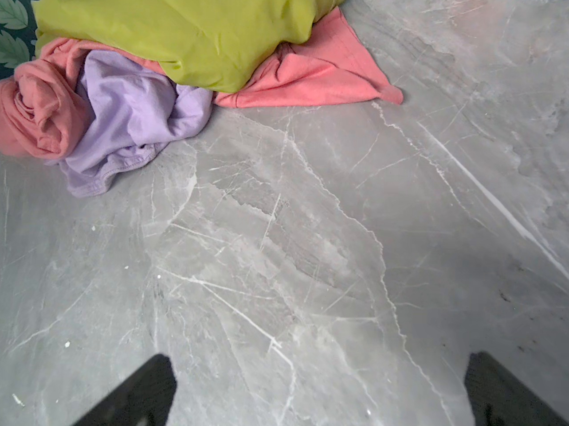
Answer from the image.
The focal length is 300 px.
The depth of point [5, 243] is 37.3 cm.
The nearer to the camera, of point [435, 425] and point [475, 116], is point [435, 425].
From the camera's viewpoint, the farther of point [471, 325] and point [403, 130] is point [403, 130].
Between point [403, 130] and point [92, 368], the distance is 32.4 cm.
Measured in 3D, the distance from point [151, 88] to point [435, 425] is 35.7 cm.
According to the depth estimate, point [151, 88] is 31.7 cm from the camera.
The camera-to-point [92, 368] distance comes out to 27.1 cm.
